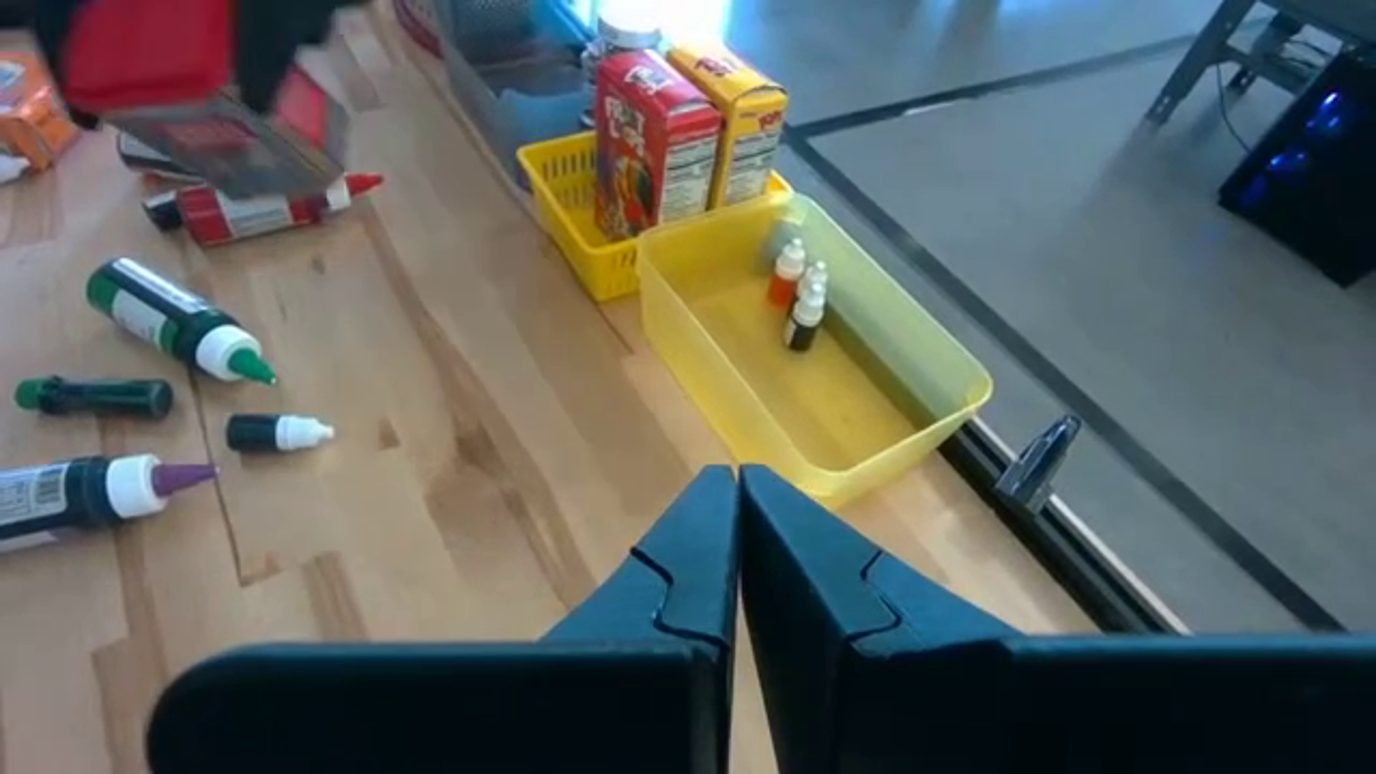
**Question:** What is the length of the green-capped bottle at its widest or tallest, whichever is longer? Tell me briefly.
**Answer:** Probably 11 cm.

**Question:** Could you tell me whether the green-capped bottle would fit into a gap 7 cm wide? Yes or no?
**Answer:** Yes.

**Question:** How far is it from the yellow plastic tray at <833, 411> over to the yellow box at <742, 93>? Tell me briefly.
**Answer:** My estimate is 19 cm.

